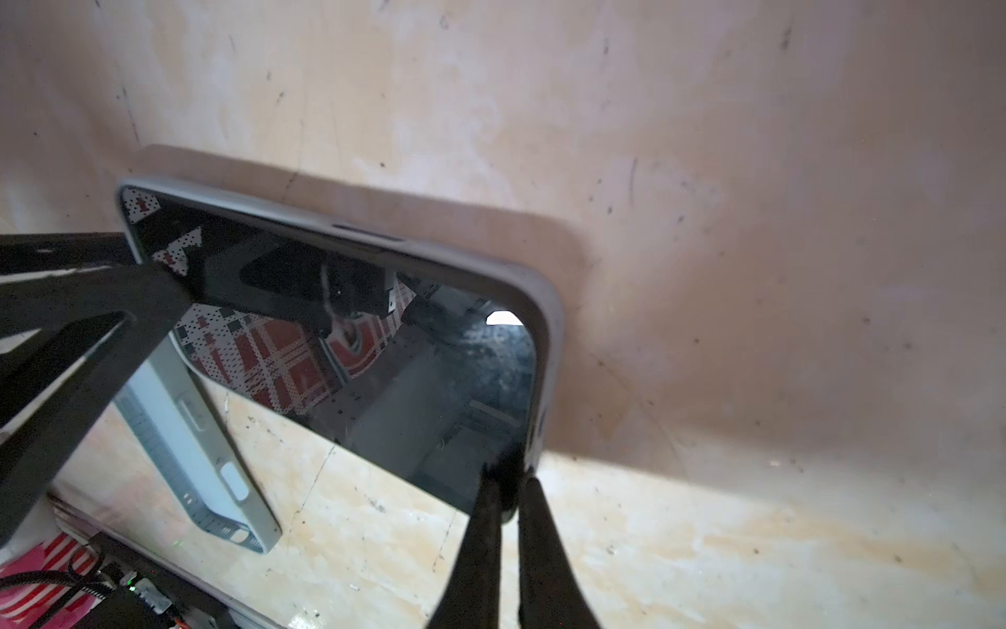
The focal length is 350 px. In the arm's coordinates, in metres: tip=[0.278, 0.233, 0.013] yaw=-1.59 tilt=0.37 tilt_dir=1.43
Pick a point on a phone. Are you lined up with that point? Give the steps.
Phone: pixel (396, 342)
Spot straight below the gripper: (525, 458)
Gap right in the image ≈ -0.032 m
Gap up in the image ≈ 0.040 m
Image right, in the arm's axes = (cos(yaw), sin(yaw)) = (cos(-1.59), sin(-1.59)) = (-0.019, -1.000)
Image up, in the arm's axes = (-sin(yaw), cos(yaw)) = (1.000, -0.019)
Move = gap right · image right + gap up · image up = -0.032 · (-0.019, -1.000) + 0.040 · (1.000, -0.019) = (0.041, 0.031) m
Goal = tip + move = (0.278, 0.233) + (0.041, 0.031) = (0.319, 0.264) m
Distance to move = √(0.041² + 0.031²) = 0.051 m
Lined up (within 0.02 m)? 0.051 ≥ 0.02, so no
